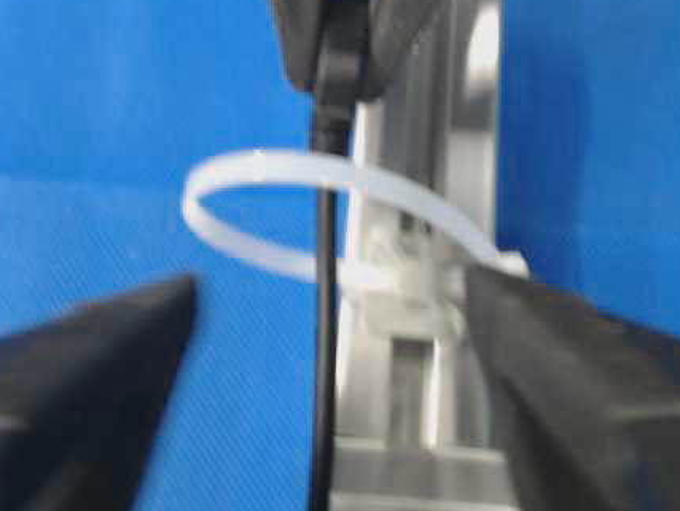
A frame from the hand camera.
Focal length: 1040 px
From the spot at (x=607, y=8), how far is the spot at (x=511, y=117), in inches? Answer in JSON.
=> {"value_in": 1.6}
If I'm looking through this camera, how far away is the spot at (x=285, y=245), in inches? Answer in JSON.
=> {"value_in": 9.3}
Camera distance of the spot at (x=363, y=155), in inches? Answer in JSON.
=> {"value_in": 8.6}
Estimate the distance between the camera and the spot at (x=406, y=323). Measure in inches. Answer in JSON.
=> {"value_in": 7.7}
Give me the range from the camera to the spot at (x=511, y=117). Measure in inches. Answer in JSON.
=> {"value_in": 9.7}
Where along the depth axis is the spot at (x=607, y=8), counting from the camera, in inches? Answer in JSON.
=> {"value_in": 10.2}
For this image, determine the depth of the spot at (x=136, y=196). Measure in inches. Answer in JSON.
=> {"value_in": 9.6}
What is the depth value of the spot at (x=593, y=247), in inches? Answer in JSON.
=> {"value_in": 9.2}
